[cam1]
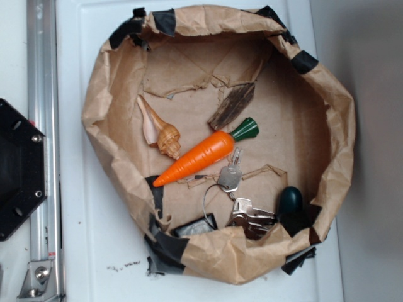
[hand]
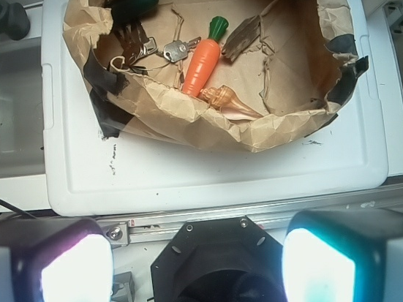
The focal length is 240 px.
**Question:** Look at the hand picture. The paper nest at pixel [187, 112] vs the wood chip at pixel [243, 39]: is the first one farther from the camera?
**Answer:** No

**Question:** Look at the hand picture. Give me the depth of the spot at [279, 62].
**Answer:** About 11.5 in

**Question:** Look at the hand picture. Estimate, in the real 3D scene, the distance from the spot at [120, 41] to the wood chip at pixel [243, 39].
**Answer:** About 5.9 in

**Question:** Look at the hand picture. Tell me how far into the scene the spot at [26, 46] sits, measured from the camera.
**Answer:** About 11.1 in

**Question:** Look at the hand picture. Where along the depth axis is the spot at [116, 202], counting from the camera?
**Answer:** About 10.8 in

